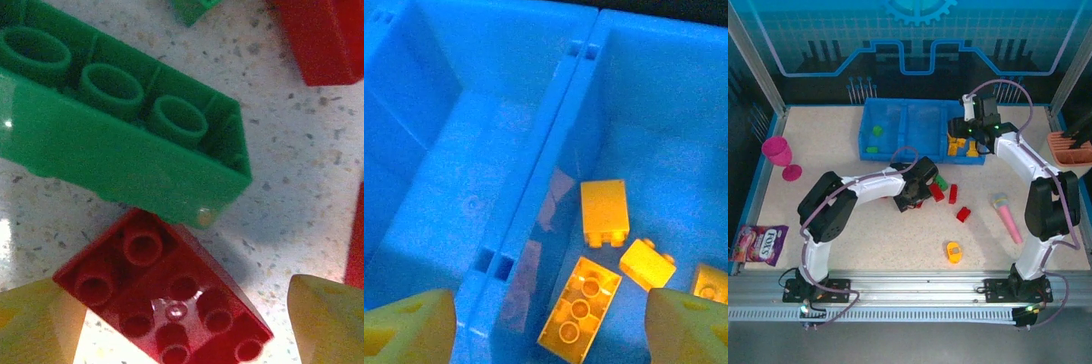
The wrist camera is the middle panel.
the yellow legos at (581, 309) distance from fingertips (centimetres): 15.7
